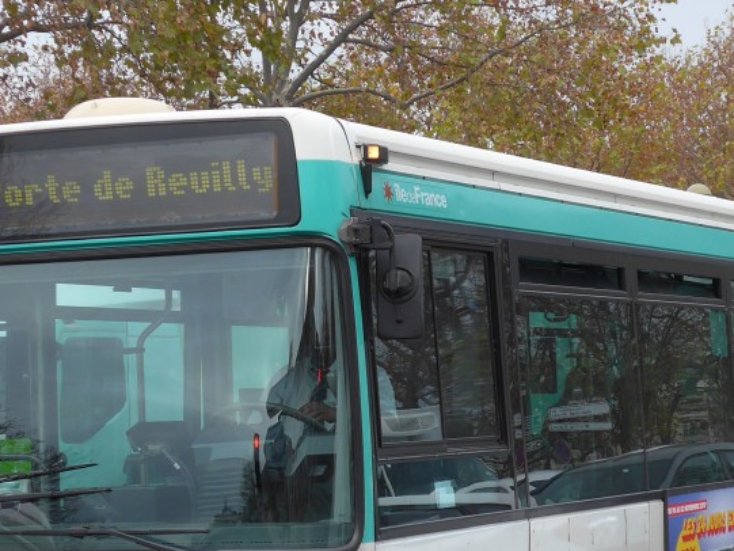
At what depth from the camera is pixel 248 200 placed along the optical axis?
692 centimetres

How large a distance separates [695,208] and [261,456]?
4861 mm

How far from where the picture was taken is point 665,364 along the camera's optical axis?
10.0 metres

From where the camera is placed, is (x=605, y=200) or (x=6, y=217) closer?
(x=6, y=217)

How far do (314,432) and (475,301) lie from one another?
1.60 m

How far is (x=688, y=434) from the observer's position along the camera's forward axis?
10.2 meters

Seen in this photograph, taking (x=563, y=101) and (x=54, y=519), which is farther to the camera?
(x=563, y=101)

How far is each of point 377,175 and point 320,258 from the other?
640 mm

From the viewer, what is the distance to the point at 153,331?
22.4ft

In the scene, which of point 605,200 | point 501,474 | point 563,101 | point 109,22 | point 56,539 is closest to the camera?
point 56,539

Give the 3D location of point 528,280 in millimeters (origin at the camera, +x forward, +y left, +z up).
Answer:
(8634, -744, -22)

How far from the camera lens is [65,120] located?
24.5ft

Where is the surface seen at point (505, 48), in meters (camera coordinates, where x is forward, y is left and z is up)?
(26.18, -1.92, 3.16)

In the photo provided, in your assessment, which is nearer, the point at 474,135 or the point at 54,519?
the point at 54,519

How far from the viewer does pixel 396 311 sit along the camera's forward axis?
22.1ft

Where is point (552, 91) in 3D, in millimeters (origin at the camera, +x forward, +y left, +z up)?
(26530, -2622, 2590)

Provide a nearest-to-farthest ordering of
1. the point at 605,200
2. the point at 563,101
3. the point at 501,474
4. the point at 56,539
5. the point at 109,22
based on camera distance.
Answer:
the point at 56,539 < the point at 501,474 < the point at 605,200 < the point at 109,22 < the point at 563,101

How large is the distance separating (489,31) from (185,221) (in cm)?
2039

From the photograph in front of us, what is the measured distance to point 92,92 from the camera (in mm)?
24087

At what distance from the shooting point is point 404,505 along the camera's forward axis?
710 centimetres

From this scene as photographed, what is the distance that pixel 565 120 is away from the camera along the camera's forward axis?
87.7 feet

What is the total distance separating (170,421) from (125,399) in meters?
0.20

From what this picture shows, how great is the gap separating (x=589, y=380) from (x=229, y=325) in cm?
282
